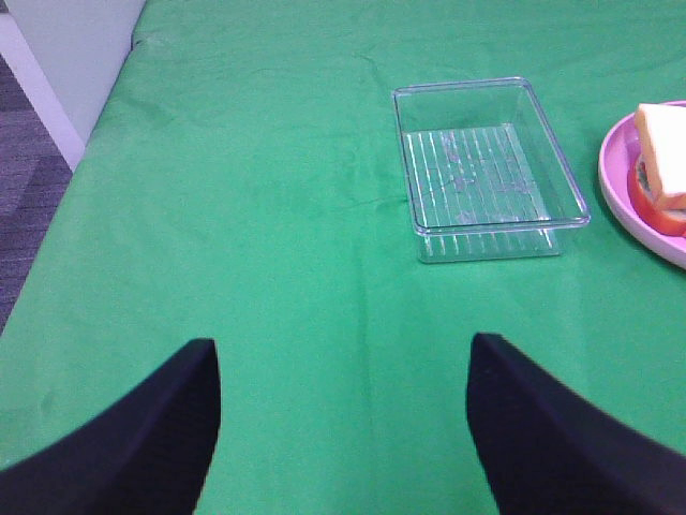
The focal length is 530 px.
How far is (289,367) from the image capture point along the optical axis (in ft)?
1.272

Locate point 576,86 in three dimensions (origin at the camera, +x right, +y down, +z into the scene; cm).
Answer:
(25.9, -16.3, 58.9)

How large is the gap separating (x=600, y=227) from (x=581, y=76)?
0.749ft

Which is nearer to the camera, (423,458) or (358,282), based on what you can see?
(423,458)

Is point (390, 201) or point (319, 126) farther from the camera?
point (319, 126)

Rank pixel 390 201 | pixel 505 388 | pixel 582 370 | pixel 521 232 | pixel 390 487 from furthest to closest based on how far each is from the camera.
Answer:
pixel 390 201
pixel 521 232
pixel 582 370
pixel 390 487
pixel 505 388

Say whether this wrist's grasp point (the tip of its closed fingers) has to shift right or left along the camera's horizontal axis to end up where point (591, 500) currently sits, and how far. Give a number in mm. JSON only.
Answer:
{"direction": "right", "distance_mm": 32}

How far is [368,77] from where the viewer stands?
622 mm

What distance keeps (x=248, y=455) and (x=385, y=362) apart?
0.370 ft

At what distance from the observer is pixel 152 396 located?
9.0 centimetres

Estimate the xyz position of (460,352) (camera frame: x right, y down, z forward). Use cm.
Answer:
(8.7, 8.7, 38.8)

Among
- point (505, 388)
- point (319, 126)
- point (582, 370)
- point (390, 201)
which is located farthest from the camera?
point (319, 126)

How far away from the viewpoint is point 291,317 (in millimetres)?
415

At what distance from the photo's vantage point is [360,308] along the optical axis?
1.367 ft

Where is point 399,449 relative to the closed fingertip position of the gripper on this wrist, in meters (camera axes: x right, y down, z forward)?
(0.038, 0.108, 0.226)

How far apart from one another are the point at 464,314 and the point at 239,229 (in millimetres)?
211

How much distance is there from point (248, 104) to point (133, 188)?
6.39 inches

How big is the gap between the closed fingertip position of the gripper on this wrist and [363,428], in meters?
0.255

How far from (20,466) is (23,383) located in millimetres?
382

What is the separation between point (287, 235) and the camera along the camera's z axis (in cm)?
47.1

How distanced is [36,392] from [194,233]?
17.1 cm

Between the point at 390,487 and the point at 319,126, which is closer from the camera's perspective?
the point at 390,487

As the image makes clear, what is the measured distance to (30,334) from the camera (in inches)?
16.49

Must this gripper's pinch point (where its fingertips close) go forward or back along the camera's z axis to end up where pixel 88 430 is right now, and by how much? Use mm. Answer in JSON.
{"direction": "back", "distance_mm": 40}

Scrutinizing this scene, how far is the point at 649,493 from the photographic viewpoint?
62 mm

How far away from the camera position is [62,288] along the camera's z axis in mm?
447

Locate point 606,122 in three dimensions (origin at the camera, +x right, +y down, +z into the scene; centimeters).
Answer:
(27.1, -11.4, 54.6)
